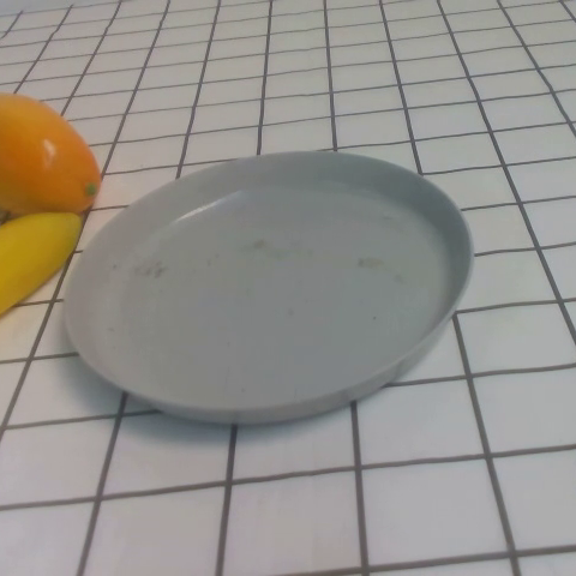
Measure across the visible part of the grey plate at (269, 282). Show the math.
True size ≈ 19.0 cm
Edges: (64, 325), (473, 252)
Size in pixels = √((473 − 64)² + (325 − 252)²) = 415 px
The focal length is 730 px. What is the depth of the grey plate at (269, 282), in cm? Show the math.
Distance = focal length × true size ÷ size in pixels = 730 × 19.0 ÷ 415 = 33.4 cm
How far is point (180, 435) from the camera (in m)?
0.30
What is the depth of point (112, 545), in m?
0.26
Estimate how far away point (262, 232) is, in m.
0.39
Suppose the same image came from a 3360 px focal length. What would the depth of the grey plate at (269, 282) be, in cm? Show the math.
Distance = focal length × true size ÷ size in pixels = 3360 × 19.0 ÷ 415 = 153.8 cm
